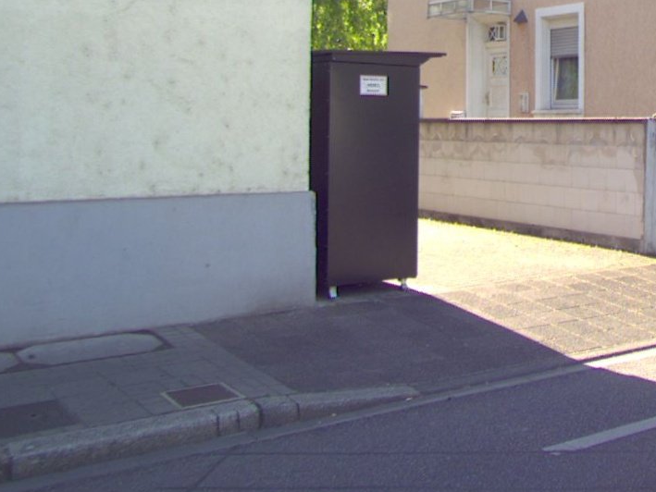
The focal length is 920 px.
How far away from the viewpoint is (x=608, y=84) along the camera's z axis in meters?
14.7

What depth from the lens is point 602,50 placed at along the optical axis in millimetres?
14719

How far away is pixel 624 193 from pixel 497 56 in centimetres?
854

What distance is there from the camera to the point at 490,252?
9.75 metres

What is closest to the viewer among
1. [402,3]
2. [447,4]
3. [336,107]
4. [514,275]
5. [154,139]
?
[154,139]

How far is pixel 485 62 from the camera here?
18110 mm

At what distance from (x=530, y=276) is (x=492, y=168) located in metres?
3.92

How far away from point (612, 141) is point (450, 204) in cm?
343

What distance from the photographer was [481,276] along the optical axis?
27.7 feet

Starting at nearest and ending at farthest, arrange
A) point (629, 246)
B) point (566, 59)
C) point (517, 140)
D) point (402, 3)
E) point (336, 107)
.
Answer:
1. point (336, 107)
2. point (629, 246)
3. point (517, 140)
4. point (566, 59)
5. point (402, 3)

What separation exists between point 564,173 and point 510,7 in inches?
273

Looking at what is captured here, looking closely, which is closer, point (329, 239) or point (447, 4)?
point (329, 239)

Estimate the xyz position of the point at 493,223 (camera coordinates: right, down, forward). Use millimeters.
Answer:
(2175, -266, 12127)

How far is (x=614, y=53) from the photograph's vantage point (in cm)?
1447

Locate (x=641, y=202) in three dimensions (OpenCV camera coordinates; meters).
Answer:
(3.41, -0.42, 9.72)

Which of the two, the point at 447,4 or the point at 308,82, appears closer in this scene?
the point at 308,82

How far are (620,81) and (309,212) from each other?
885 cm

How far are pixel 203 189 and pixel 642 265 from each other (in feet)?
14.4

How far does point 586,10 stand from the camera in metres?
15.0

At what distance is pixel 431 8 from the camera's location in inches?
694

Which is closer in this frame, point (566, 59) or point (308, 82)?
point (308, 82)

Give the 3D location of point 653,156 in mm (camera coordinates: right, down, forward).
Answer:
(3482, -881, 9469)

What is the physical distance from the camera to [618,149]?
32.7 feet
